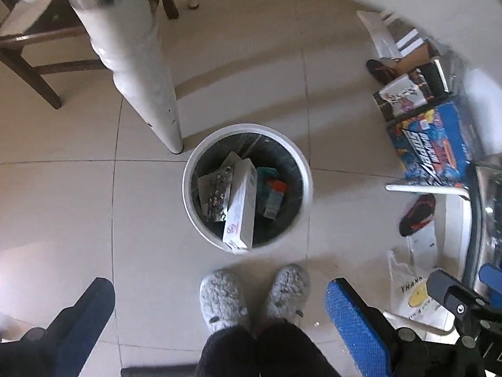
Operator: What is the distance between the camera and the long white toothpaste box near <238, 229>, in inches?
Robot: 16.6 inches
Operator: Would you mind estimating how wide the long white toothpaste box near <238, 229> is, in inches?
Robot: 1.9 inches
